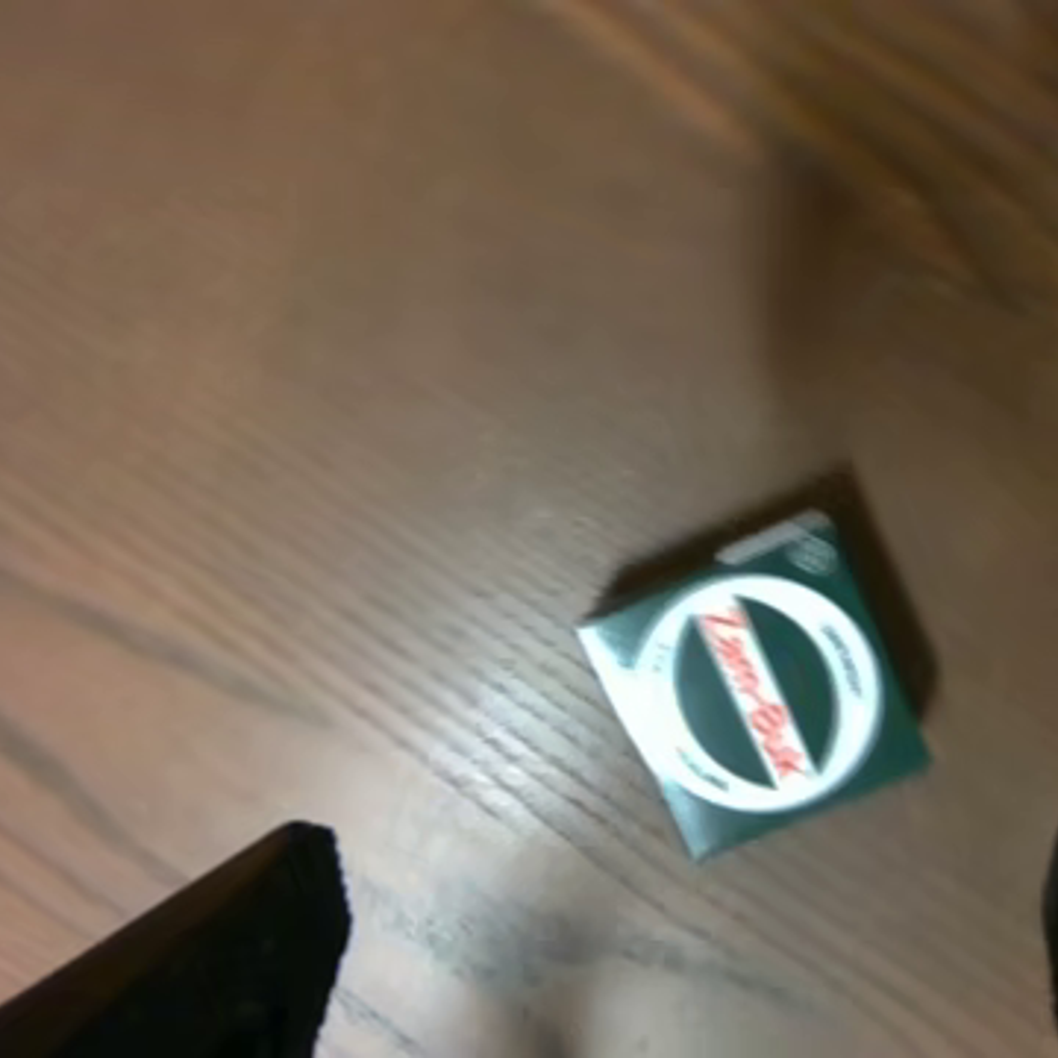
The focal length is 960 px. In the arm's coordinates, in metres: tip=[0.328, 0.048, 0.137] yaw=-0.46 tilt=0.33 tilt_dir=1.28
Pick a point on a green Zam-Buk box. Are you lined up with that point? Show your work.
Green Zam-Buk box: at (739, 659)
Where the gripper would land: (698, 610)
Error right in the image ≈ 0.010 m
Error up in the image ≈ -0.012 m
Image right, in the arm's axes = (cos(yaw), sin(yaw)) = (cos(-0.46), sin(-0.46)) = (0.896, -0.444)
Image up, in the arm's axes = (-sin(yaw), cos(yaw)) = (0.444, 0.896)
Move = error right * image right + error up * image up = 0.010 * (0.896, -0.444) + (-0.012) * (0.444, 0.896) = (0.004, -0.015) m
Goal = tip + move = (0.328, 0.048) + (0.004, -0.015) = (0.332, 0.033) m
Distance to move = sqrt(0.004^2 + (-0.015)^2) = 0.016 m
Lined up (within 0.02 m)? 0.016 < 0.02, so yes
